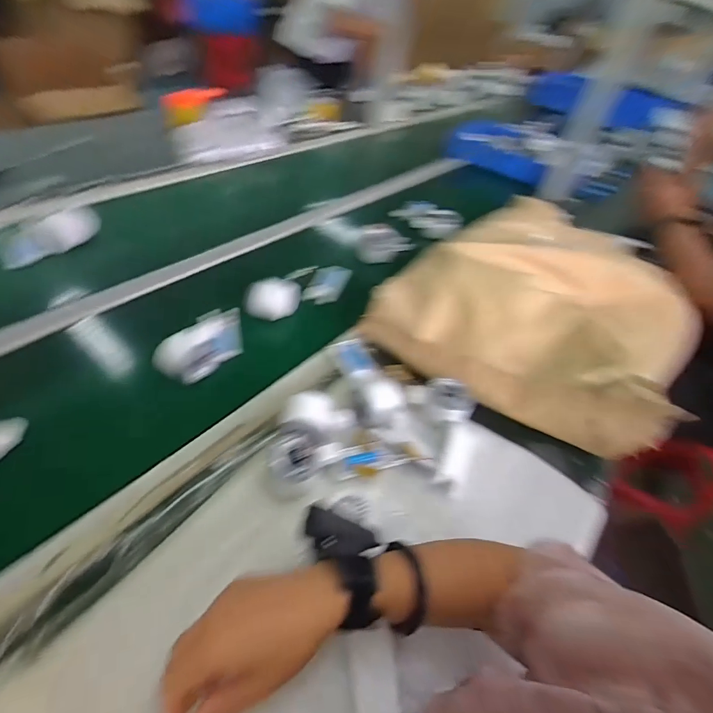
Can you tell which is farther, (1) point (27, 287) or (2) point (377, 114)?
(2) point (377, 114)

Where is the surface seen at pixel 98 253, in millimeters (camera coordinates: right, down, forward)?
(-506, -203, 786)

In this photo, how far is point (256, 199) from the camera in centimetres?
118.6

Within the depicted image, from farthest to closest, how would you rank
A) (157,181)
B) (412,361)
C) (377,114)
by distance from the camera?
(377,114) → (157,181) → (412,361)

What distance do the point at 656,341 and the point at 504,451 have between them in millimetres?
357

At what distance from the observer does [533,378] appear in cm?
58.9

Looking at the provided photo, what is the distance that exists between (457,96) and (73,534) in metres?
2.236

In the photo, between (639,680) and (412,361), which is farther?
(412,361)

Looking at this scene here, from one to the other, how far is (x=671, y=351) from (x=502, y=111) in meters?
1.624

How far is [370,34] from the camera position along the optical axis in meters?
1.982

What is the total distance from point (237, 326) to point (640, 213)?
3.744 feet

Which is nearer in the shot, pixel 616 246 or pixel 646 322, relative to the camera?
pixel 646 322

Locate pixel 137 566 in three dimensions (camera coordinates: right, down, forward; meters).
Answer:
(-0.225, 0.215, 0.412)

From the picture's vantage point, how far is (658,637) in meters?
0.206

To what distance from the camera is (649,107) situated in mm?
2000

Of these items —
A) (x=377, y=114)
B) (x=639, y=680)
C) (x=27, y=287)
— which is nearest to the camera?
(x=639, y=680)

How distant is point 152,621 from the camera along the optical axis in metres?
0.383

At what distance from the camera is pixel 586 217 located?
4.226 ft

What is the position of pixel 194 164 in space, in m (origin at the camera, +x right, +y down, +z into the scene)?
(-0.420, -0.500, 1.042)

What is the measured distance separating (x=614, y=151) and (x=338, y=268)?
1140 millimetres

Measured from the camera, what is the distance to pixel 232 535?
0.447m

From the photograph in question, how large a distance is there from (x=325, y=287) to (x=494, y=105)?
166.4cm

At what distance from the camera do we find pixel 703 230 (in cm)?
128.6
